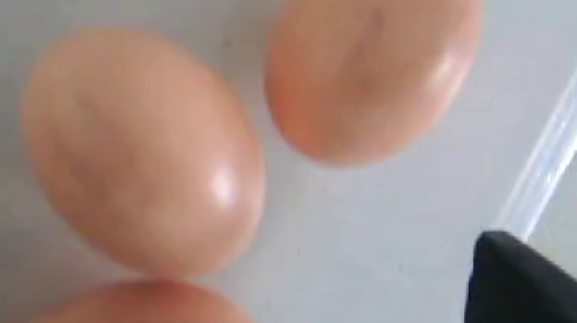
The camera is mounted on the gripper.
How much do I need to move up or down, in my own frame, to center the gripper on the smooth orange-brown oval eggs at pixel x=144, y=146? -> up by 12 mm
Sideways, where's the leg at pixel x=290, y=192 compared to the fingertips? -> not visible
